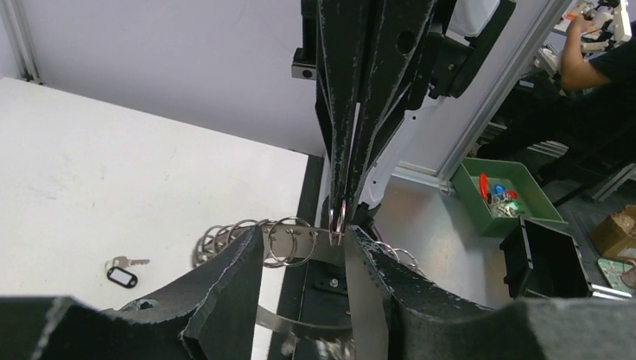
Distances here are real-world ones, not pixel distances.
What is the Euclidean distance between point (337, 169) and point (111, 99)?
I'd say 894 mm.
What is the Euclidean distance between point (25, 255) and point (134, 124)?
I'd say 347 mm.
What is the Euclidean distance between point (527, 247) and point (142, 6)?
I'd say 879 mm.
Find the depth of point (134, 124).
It's roughly 793 mm from the lens.
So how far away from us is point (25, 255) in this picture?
About 536 mm from the camera.
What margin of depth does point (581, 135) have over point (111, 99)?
Around 734 mm deeper.
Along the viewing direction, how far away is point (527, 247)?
That's 703 mm.
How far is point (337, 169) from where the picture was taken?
The camera is 171 mm from point (337, 169).
